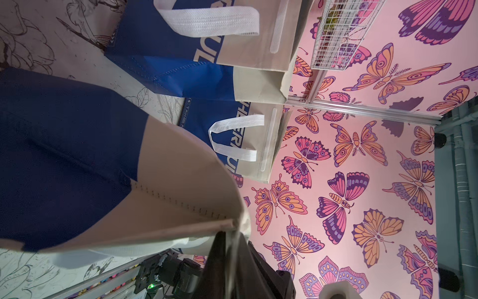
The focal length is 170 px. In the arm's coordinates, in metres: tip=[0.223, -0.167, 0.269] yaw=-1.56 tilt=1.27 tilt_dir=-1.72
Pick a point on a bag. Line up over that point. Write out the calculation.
Bag: pixel (205, 72)
Going straight down, the gripper lands: left of the picture
Error right in the picture ≈ 0.213 m
Error up in the picture ≈ 0.031 m
Picture right, in the arm's axes = (cos(yaw), sin(yaw)) = (cos(-1.56), sin(-1.56)) = (0.011, -1.000)
Picture up, in the arm's axes = (-sin(yaw), cos(yaw)) = (1.000, 0.011)
Move = error right · picture right + error up · picture up = 0.213 · (0.011, -1.000) + 0.031 · (1.000, 0.011) = (0.033, -0.213) m
Target = tip + move = (0.223, -0.167) + (0.033, -0.213) = (0.256, -0.380) m
Distance to move = √(0.033² + (-0.213)²) = 0.216 m
Lined up already (within 0.02 m)? 0.216 ≥ 0.02, so no
